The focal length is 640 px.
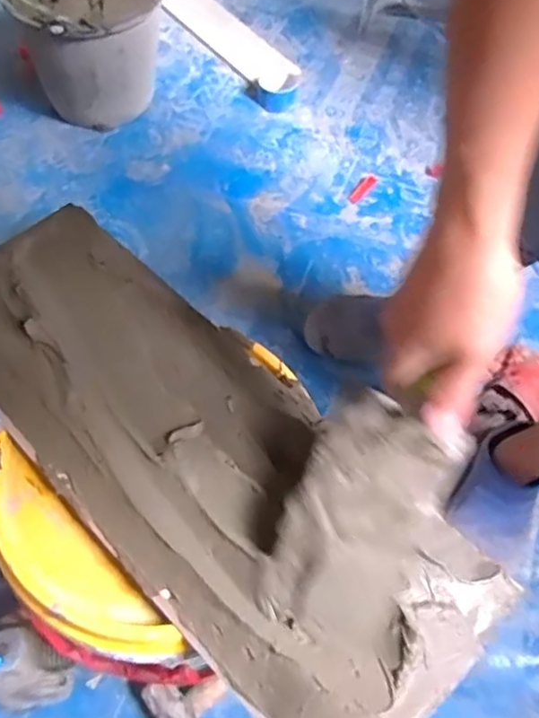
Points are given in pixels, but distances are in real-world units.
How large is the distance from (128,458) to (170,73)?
1.092 m

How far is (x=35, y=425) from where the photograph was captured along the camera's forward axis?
1.838ft

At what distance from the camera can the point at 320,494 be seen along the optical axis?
491 millimetres

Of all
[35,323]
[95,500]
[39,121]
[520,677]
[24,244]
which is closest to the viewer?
[95,500]

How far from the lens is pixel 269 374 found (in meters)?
0.611

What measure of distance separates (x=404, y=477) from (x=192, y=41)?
1300mm

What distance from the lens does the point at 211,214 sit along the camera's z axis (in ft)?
3.865

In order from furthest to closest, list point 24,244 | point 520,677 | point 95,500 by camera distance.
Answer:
point 520,677 → point 24,244 → point 95,500

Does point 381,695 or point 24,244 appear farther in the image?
point 24,244

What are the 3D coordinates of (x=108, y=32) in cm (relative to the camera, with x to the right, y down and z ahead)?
(-28.3, -56.5, 107.4)

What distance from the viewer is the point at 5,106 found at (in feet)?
4.209

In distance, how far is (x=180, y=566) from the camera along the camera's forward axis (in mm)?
509

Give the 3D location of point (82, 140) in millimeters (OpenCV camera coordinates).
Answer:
(-379, -440, 1247)

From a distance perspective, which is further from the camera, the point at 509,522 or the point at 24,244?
the point at 509,522

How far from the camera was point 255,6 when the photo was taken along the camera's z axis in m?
1.522

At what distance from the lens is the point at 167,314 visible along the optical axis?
0.619 metres

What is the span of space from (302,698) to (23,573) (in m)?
0.247

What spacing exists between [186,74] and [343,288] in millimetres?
640

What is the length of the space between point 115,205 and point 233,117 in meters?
0.342

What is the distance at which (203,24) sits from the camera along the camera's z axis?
1.663 meters

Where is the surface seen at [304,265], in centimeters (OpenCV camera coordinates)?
(5.7, -16.7, 113.6)

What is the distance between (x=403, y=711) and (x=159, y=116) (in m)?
1.165

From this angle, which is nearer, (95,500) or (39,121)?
(95,500)
